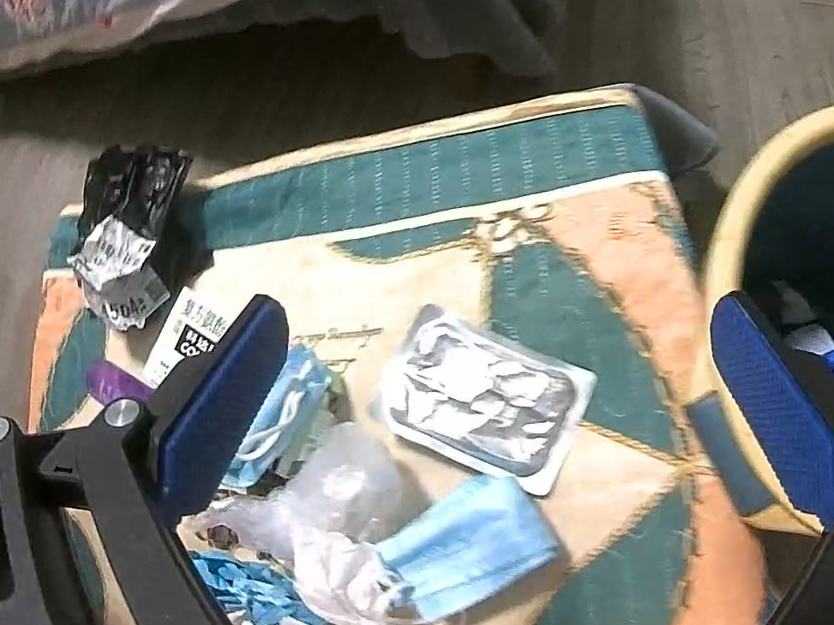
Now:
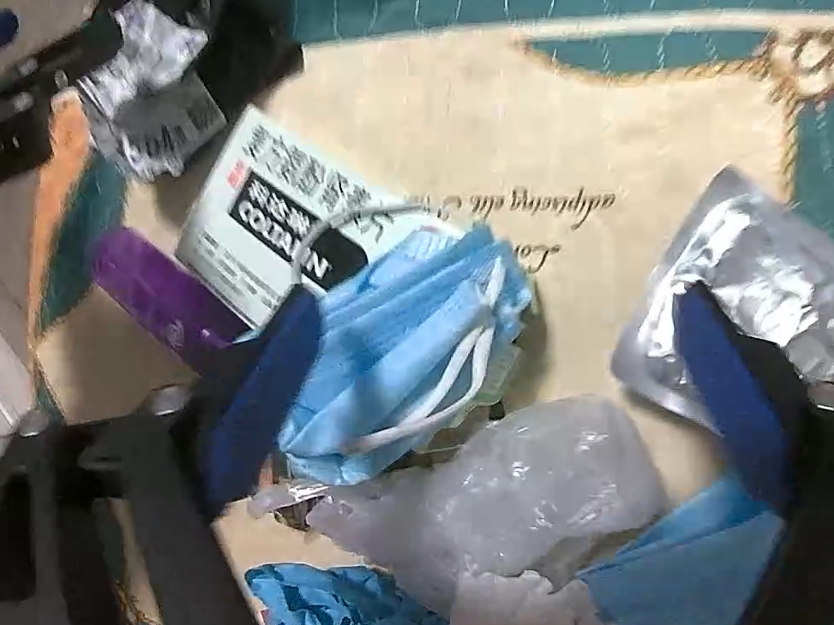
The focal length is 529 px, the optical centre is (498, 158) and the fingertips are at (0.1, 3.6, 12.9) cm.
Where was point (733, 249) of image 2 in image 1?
[433, 348]
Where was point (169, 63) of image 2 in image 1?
[133, 258]
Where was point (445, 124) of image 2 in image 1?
[291, 293]
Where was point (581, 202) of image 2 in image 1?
[365, 333]
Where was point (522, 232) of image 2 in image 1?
[334, 352]
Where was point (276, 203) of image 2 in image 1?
[201, 342]
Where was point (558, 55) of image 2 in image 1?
[352, 249]
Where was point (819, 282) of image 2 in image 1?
[493, 362]
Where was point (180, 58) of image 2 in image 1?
[139, 256]
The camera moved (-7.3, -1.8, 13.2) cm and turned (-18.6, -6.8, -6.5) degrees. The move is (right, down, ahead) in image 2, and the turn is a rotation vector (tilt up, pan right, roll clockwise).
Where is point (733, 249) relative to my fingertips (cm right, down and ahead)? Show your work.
In image 1: (433, 348)
Lens distortion: too large to triangulate
Depth by eye: about 13.7 cm
Right of the camera: about 6.6 cm
Down from the camera: about 2.6 cm
Offset = (right, down, depth) - fingertips = (6.6, 2.6, 13.7) - (0.1, 3.6, 12.9) = (6.5, -1.0, 0.8) cm
Between the fingers? no
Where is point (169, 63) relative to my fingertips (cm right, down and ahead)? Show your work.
In image 1: (133, 258)
Lens distortion: too large to triangulate
Depth by eye: about 18.2 cm
Right of the camera: about -13.4 cm
Down from the camera: about -3.8 cm
Offset = (right, down, depth) - fingertips = (-13.4, -3.8, 18.2) - (0.1, 3.6, 12.9) = (-13.5, -7.4, 5.3) cm
Between the fingers? no
